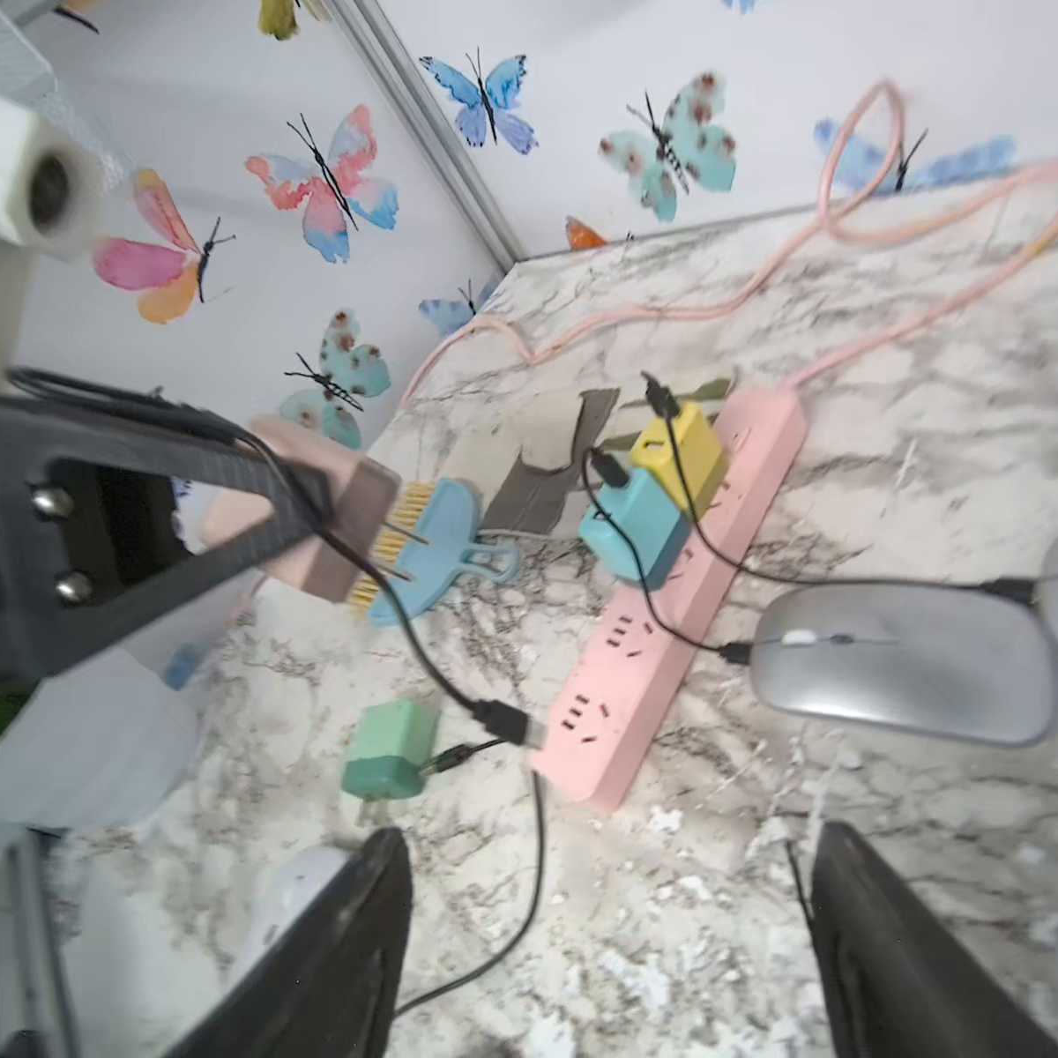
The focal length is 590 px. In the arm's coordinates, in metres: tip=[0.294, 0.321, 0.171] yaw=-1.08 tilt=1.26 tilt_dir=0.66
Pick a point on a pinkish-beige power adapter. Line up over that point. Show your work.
Pinkish-beige power adapter: pixel (331, 519)
Where the gripper would land: (822, 1005)
Error right in the picture ≈ -0.071 m
Error up in the picture ≈ 0.083 m
Picture right, in the arm's axes = (cos(yaw), sin(yaw)) = (cos(-1.08), sin(-1.08)) = (0.471, -0.882)
Picture up, in the arm's axes = (-sin(yaw), cos(yaw)) = (0.882, 0.471)
Move = error right × picture right + error up × picture up = -0.071 × (0.471, -0.882) + 0.083 × (0.882, 0.471) = (0.040, 0.102) m
New position = tip + move = (0.294, 0.321) + (0.040, 0.102) = (0.334, 0.423) m
Length of the move = √(0.040² + 0.102²) = 0.110 m
Lined up before moving (within 0.02 m)? 0.110 ≥ 0.02, so no
